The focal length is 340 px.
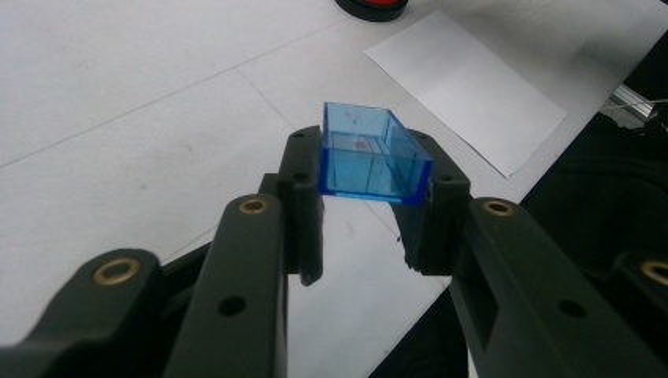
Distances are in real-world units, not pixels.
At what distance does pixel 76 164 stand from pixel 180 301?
16.4 centimetres

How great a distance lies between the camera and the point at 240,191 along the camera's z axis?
0.642 ft

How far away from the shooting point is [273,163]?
209 millimetres

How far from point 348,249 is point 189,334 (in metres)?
0.15

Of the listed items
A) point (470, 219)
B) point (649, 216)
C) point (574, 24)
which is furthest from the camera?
point (574, 24)

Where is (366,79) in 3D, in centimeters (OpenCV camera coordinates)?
(2.4, -8.3, 25.9)

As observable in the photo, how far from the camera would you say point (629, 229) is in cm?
23.6

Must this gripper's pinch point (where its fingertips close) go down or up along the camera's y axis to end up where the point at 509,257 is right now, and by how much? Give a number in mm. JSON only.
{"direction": "down", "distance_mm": 17}

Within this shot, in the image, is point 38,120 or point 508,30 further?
point 508,30

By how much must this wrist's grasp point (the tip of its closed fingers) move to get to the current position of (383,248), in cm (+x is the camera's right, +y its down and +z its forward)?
(2.4, 3.8, 8.9)

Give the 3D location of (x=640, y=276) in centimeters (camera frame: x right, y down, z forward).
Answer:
(5.6, 1.6, 6.2)

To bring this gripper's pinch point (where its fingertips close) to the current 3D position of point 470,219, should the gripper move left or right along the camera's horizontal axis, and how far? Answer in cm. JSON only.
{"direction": "right", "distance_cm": 2.7}

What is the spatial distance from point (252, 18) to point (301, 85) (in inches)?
3.02

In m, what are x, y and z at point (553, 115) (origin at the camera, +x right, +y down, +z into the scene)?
(0.183, -0.061, 0.282)

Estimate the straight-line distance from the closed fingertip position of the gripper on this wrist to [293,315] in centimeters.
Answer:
9.5

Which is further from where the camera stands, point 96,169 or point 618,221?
point 618,221

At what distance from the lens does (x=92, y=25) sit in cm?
23.1

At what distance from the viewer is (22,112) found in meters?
0.19

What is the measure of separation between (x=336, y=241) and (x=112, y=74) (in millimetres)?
177

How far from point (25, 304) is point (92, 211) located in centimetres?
4.8

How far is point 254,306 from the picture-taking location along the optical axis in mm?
53

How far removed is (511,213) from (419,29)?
0.886 ft

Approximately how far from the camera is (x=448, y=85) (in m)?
0.27

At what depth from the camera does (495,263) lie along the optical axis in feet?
0.21

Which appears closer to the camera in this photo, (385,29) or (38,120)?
(38,120)

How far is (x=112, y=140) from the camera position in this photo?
19.4 centimetres

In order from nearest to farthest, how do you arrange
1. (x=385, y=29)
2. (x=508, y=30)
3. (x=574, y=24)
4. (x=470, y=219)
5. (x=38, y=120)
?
(x=470, y=219) → (x=38, y=120) → (x=385, y=29) → (x=508, y=30) → (x=574, y=24)
